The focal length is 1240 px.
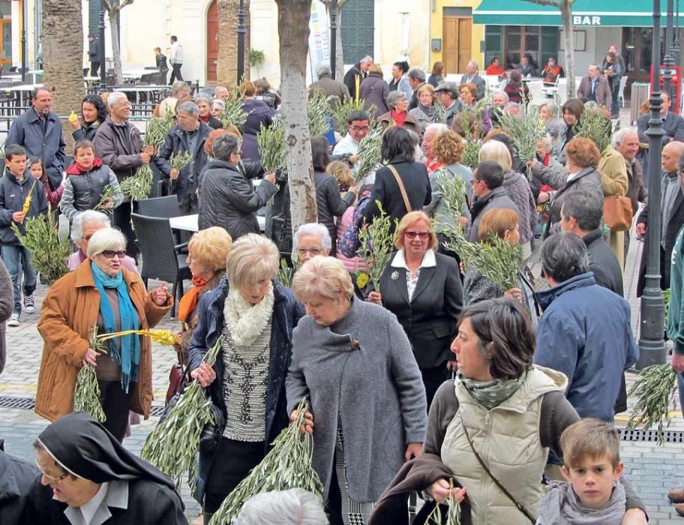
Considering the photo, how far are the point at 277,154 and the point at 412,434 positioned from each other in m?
5.34

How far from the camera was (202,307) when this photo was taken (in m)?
6.41

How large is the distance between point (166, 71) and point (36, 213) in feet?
109

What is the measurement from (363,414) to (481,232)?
2.21 m

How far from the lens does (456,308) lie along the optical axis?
7.62 meters

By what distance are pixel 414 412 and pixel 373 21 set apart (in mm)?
42688

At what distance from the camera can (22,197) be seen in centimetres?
1238

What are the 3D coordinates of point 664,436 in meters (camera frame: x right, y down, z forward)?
(2.33, 1.26, 8.97)

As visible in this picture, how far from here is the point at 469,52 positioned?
156 feet

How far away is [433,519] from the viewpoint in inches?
194

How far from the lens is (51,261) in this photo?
9.27 m

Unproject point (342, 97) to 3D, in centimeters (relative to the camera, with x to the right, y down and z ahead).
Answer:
(1, -251, 1884)

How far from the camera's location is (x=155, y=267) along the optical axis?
12.6 metres

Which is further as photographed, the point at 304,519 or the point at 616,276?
the point at 616,276

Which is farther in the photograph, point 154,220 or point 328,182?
point 154,220

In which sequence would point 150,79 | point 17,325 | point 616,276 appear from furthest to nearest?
point 150,79 > point 17,325 > point 616,276

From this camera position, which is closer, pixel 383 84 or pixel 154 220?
pixel 154 220

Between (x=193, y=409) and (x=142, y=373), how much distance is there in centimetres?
164

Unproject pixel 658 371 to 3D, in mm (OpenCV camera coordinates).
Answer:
(1894, 654, 7441)

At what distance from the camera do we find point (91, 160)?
1221 cm

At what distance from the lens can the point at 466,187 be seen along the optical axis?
10.8m

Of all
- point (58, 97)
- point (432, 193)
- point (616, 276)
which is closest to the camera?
point (616, 276)

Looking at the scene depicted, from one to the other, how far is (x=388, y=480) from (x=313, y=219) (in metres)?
4.41
